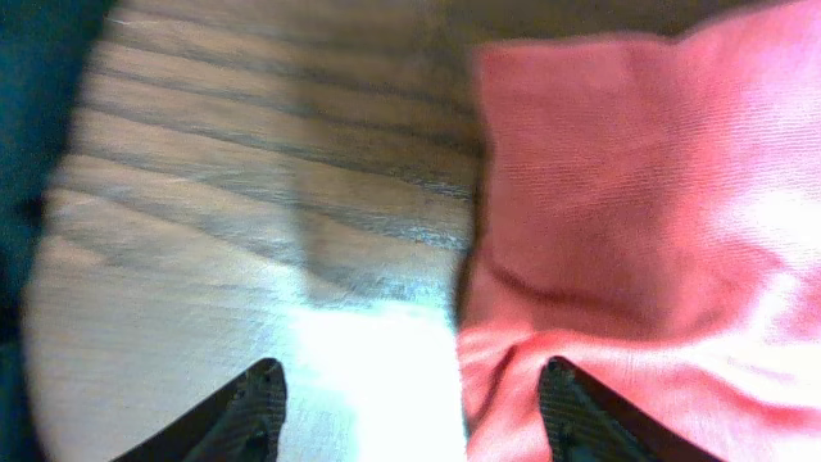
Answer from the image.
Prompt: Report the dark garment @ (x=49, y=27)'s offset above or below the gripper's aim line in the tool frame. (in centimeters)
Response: up 7.2

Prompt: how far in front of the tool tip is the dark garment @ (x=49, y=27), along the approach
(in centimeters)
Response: 4.3

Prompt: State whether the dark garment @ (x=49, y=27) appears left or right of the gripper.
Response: left

